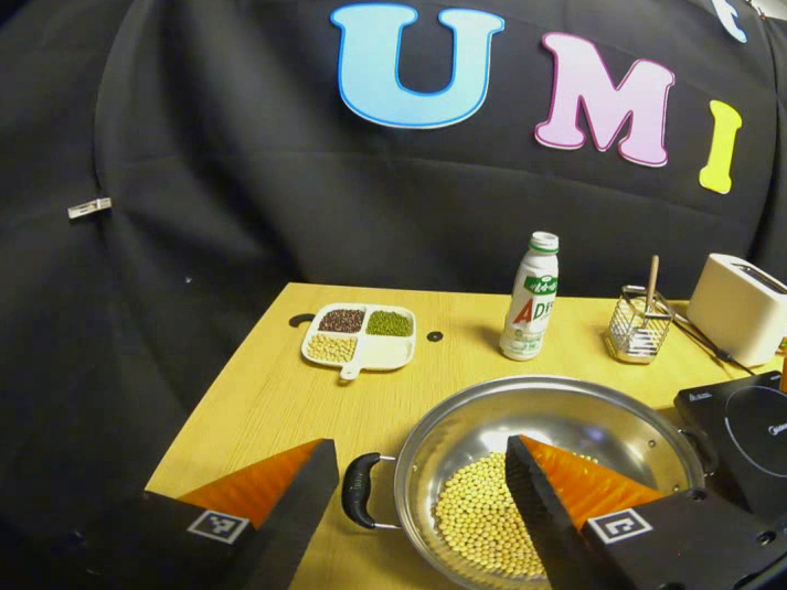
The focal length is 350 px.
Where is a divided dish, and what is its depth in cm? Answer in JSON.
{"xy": [361, 335], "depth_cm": 50.7}
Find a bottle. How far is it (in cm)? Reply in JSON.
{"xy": [530, 298], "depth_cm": 46.2}
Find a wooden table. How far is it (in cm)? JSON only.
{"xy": [289, 407], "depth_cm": 38.1}
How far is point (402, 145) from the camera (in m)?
0.637
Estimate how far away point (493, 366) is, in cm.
48.9
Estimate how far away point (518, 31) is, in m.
0.533
